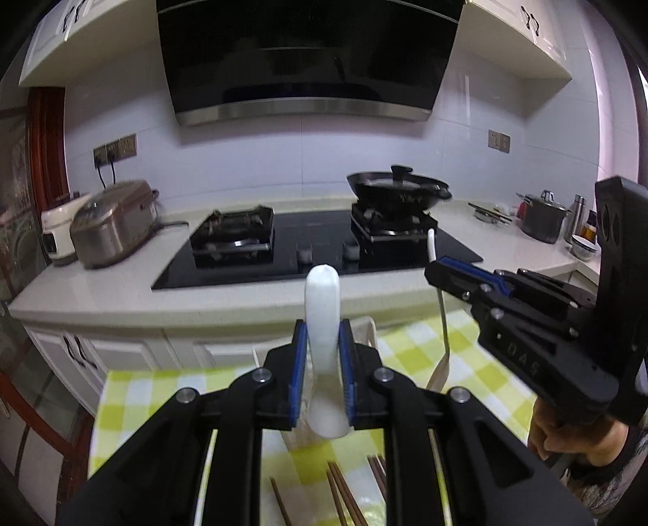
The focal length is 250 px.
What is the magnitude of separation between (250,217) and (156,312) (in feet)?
1.184

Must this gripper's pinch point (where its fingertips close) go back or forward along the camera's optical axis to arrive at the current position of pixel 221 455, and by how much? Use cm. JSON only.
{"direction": "back", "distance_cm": 8.5}

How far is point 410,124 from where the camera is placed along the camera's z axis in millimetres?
845

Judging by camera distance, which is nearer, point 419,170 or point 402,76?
point 402,76

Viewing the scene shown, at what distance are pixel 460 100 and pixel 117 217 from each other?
1.365m

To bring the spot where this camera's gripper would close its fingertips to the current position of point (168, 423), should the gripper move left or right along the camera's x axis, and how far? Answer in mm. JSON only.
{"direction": "left", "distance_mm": 46}

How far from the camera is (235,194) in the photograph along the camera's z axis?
885 millimetres

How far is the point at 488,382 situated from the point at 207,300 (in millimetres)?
540

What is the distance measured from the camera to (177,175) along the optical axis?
31.62 inches

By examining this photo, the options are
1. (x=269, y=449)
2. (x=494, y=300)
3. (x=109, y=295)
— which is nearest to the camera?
(x=494, y=300)

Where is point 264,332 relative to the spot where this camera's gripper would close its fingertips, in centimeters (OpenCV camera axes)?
(-11.5, 9.5, 34.1)

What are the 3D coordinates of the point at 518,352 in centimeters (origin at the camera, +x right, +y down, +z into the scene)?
(8.3, 3.7, 7.8)

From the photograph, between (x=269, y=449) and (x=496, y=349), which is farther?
(x=269, y=449)

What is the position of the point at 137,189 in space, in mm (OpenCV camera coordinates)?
(-592, -245, 607)

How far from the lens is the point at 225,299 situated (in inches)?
16.90

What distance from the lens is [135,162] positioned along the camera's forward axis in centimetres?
73.1

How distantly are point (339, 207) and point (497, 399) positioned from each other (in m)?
0.809

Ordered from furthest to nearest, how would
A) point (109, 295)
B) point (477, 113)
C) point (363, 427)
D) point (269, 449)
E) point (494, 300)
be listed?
point (477, 113)
point (109, 295)
point (269, 449)
point (494, 300)
point (363, 427)

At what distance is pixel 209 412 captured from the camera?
66 millimetres

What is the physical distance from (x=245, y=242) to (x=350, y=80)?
23.61 inches

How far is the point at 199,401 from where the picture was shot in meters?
0.066

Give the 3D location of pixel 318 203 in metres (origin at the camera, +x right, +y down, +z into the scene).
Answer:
(-0.016, -0.239, 0.926)

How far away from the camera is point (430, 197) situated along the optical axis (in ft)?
1.903

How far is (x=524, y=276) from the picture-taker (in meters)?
0.142

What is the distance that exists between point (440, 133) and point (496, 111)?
40.8 cm

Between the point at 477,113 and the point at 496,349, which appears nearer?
the point at 496,349

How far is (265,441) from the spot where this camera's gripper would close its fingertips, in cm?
27.3
